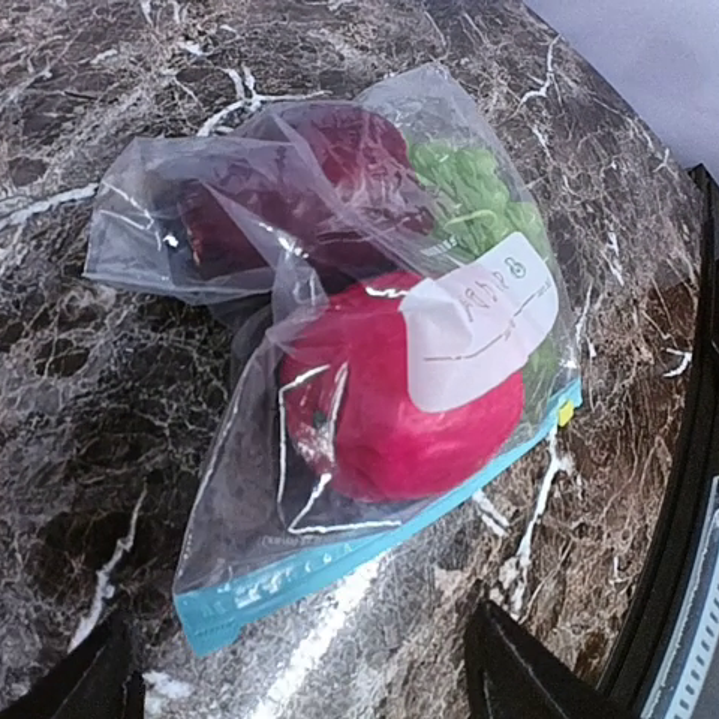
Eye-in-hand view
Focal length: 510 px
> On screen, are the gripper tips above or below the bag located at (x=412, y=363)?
below
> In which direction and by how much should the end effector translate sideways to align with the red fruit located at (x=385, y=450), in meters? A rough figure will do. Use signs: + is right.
0.02
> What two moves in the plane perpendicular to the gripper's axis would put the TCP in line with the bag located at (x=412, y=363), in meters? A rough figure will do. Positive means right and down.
0.03, -0.04
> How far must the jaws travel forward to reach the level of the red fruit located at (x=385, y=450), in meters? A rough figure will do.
0.04
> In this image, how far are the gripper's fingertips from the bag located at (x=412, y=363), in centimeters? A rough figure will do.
7
